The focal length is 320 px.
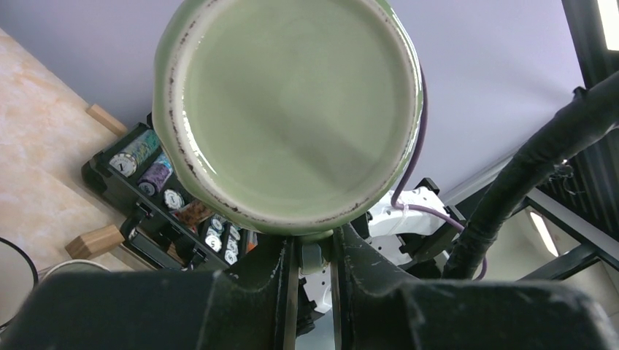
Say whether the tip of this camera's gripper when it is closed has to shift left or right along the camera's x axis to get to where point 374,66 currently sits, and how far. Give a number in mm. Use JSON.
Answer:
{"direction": "right", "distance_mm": 18}

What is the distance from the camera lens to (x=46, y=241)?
1.297 feet

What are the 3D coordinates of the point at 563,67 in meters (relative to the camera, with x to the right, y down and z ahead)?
(0.622, -0.269, 0.778)

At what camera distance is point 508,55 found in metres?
0.748

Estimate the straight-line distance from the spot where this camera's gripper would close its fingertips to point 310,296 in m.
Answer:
0.466

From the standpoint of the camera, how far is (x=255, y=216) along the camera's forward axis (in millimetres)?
94

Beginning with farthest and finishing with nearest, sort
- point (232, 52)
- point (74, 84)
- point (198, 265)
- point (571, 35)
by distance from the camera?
1. point (571, 35)
2. point (74, 84)
3. point (198, 265)
4. point (232, 52)

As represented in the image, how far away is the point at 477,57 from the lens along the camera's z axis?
741 mm

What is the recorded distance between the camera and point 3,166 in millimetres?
408

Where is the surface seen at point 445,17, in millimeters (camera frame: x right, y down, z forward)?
(291, -350, 695)

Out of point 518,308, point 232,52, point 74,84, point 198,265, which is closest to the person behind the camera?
point 518,308

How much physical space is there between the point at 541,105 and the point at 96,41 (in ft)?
3.461

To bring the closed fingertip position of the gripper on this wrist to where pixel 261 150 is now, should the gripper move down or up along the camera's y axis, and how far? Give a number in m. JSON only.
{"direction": "up", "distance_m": 0.027}

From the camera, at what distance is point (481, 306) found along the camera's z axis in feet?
0.104

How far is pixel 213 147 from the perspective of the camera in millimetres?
90

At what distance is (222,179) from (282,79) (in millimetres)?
33

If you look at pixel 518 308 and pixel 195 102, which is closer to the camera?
pixel 518 308

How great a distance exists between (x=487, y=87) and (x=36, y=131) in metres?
0.921

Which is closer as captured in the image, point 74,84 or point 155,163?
point 155,163

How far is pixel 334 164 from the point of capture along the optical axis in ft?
0.315

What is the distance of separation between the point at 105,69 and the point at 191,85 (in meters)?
0.727

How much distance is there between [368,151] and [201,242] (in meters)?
0.535

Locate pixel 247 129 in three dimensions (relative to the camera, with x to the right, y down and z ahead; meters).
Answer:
(-0.020, -0.013, 0.091)

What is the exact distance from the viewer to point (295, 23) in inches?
3.39

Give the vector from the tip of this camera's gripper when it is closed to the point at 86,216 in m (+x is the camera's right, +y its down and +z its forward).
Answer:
(-0.341, 0.042, 0.317)

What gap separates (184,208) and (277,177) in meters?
0.530

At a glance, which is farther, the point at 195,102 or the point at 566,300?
the point at 195,102
